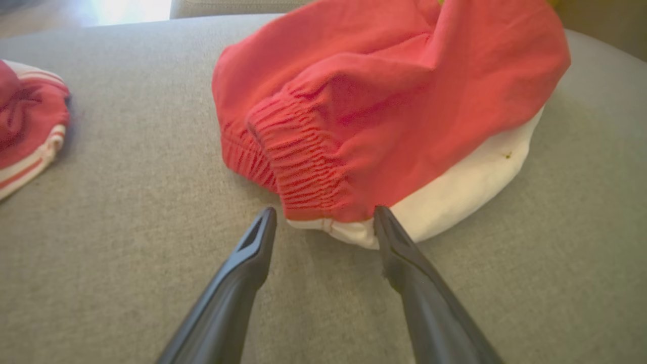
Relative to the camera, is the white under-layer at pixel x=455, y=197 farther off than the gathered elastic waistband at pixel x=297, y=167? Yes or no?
yes
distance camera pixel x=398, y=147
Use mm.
115 mm
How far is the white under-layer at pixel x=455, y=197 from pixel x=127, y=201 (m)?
0.156 m
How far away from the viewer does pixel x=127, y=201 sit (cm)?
11.7 cm
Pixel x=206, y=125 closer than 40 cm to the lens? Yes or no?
yes
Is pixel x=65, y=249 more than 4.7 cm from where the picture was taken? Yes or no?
yes
